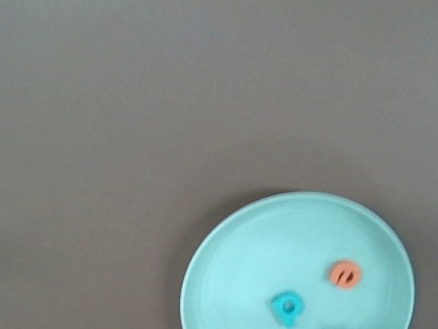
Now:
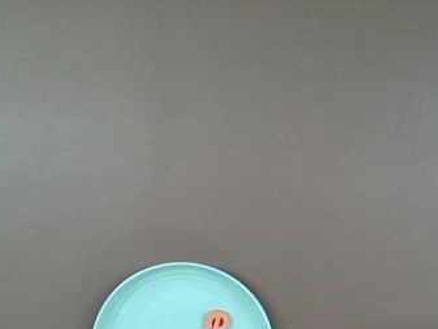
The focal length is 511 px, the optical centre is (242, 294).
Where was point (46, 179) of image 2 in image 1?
[157, 35]
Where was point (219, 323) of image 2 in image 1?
[347, 277]
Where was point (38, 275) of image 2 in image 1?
[121, 172]
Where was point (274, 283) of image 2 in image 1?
[425, 240]
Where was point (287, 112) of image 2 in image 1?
out of view
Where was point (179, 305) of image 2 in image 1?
[302, 247]
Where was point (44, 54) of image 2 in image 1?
out of view
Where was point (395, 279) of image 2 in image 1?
out of view
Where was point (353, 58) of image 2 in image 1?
out of view
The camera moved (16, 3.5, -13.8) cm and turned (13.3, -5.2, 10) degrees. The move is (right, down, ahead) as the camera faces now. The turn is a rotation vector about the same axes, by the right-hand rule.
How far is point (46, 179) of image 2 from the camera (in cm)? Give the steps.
Same point in image 1: (157, 35)
Lens distortion: small
Corrected for the turn = (157, 35) rotated by (-13.3, 5.2, -10) degrees = (179, 185)
Disparity in x = 179 - 46 = 133 px
Pixels from centre = 179 - 242 = -63 px
Depth = (focal length * move right - pixels from centre * move ahead) / disparity = (511 * 16 - (-63) * (-13.8)) / 133 = (8176 - 869.4) / 133 = 7306.6 / 133 = 54.9 cm
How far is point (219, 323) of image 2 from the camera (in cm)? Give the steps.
Same point in image 1: (347, 277)
Lens distortion: small
Corrected for the turn = (347, 277) rotated by (-13.3, 5.2, -10) degrees = (404, 374)
Disparity in x = 404 - 219 = 185 px
Pixels from centre = 404 - 242 = 162 px
Depth = (focal length * move right - pixels from centre * move ahead) / disparity = (511 * 16 - 162 * (-13.8)) / 185 = (8176 - (-2235.6)) / 185 = 10411.6 / 185 = 56.3 cm
